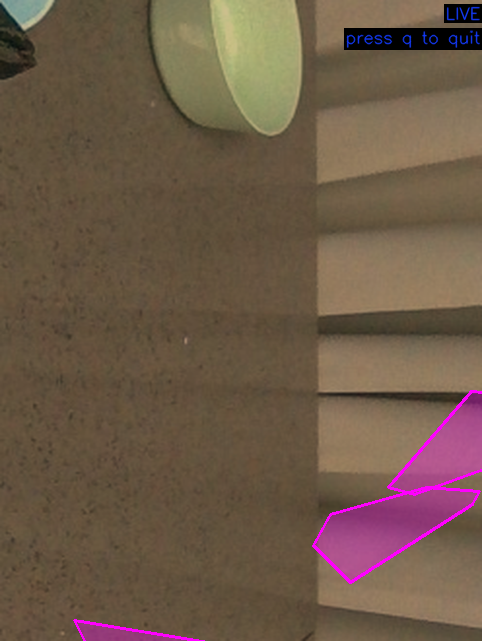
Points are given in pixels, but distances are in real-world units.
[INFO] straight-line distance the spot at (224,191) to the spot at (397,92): 24 cm
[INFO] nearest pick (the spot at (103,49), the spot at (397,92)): the spot at (103,49)
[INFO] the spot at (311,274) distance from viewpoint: 63 cm
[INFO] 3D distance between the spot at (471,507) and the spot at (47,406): 40 cm
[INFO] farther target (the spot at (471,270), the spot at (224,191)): the spot at (471,270)
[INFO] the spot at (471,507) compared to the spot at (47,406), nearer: the spot at (47,406)
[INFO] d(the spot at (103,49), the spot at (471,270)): 34 cm
